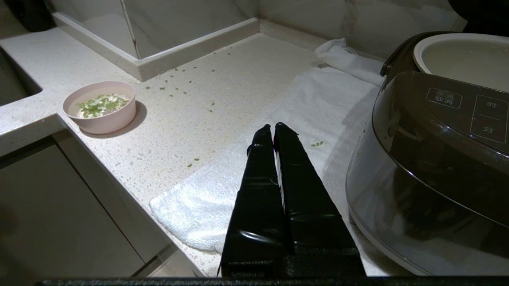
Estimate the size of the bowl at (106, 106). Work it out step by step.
True size ≈ 12.1 cm
Edge pixels: (67, 115), (135, 100)
Size in pixels = √((135 - 67)² + (115 - 100)²) = 70 px
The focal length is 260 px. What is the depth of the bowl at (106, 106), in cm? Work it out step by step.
Depth = focal length × true size / size in pixels = 260 × 12.1 / 70 = 44.9 cm
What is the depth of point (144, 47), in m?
0.570
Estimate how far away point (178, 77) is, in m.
0.608
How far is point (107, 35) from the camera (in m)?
0.622
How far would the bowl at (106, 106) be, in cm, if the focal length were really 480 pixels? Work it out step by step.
Depth = focal length × true size / size in pixels = 480 × 12.1 / 70 = 83.0 cm
